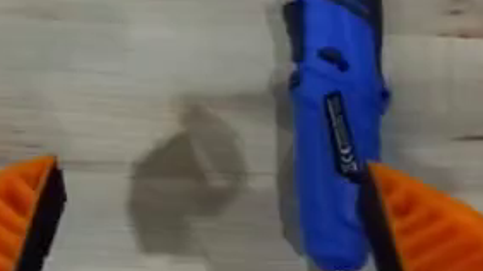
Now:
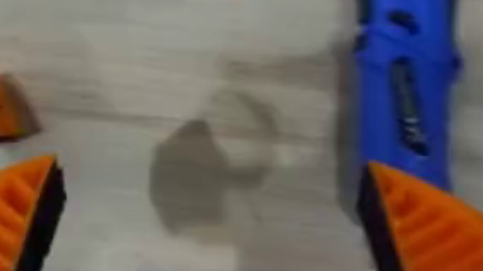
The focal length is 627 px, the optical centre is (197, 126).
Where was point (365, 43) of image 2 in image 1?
[300, 80]
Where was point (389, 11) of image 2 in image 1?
[320, 49]
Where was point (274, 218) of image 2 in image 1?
[226, 253]
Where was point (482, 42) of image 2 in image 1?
[407, 74]
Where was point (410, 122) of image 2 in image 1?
[344, 153]
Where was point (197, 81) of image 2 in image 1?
[144, 124]
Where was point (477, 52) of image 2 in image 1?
[402, 83]
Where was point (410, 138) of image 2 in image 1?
[344, 167]
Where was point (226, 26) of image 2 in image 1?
[169, 70]
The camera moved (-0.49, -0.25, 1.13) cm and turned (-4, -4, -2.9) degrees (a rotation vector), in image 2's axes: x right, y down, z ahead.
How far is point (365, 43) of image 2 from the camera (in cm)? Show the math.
Same point in image 1: (300, 80)
Lens distortion: small
Corrected for the turn = (300, 80) rotated by (4, 4, 2.9) degrees = (350, 41)
Disparity in x = 350 - 365 = -15 px
Pixels from centre = 350 - 197 = 153 px
Depth = (focal length * move right - pixels from centre * move ahead) / disparity = (627 * (-0.49) - 153 * 1.13) / (-15) = (-307.23 - 172.89) / (-15) = -480.12 / (-15) = 32.0 cm
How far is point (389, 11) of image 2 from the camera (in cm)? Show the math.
Same point in image 1: (320, 49)
Lens distortion: small
Corrected for the turn = (320, 49) rotated by (4, 4, 2.9) degrees = (373, 10)
Disparity in x = 373 - 389 = -16 px
Pixels from centre = 373 - 197 = 176 px
Depth = (focal length * move right - pixels from centre * move ahead) / disparity = (627 * (-0.49) - 176 * 1.13) / (-16) = (-307.23 - 198.88) / (-16) = -506.11 / (-16) = 31.6 cm
